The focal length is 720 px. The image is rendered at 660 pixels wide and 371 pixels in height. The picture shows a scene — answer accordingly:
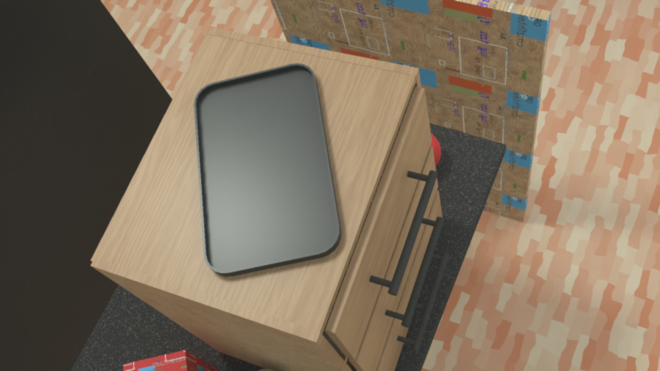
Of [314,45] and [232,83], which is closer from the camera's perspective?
[232,83]

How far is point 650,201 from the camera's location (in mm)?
1962

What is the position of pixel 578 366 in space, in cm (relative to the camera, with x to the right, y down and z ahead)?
(63.1, 46.1, 181.5)

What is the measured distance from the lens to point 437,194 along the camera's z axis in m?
1.102

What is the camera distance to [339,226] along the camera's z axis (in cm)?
77.0

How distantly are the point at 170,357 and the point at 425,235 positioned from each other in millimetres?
420

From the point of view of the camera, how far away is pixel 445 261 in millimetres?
1117

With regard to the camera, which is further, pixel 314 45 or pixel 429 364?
pixel 429 364

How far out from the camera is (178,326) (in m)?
1.245

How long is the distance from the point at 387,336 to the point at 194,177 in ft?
1.239

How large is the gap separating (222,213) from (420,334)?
1.367 feet

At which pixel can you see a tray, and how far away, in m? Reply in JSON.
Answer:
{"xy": [264, 171], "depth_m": 0.822}

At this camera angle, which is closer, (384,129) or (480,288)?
(384,129)

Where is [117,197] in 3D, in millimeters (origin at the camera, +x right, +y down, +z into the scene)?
(-512, 29, 1724)

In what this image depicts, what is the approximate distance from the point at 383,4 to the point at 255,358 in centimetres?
70.1

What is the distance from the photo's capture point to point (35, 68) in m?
1.368

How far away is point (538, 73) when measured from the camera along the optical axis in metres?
1.352

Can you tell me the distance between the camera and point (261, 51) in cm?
90.2
